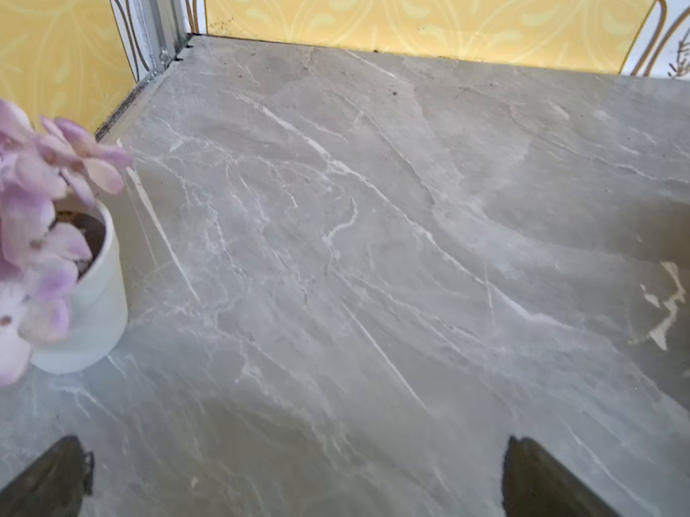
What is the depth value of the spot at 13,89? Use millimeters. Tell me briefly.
The camera sees the spot at 13,89 at a depth of 275 mm.
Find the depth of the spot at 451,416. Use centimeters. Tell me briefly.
The estimated depth of the spot at 451,416 from the camera is 20.1 cm.
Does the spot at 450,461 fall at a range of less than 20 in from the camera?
Yes.
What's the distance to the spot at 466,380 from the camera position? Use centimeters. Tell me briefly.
From the lens, the spot at 466,380 is about 21.2 cm away.
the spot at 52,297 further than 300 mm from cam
No.
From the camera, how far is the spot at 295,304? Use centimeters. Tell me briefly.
Seen from the camera, the spot at 295,304 lies at a depth of 23.0 cm.
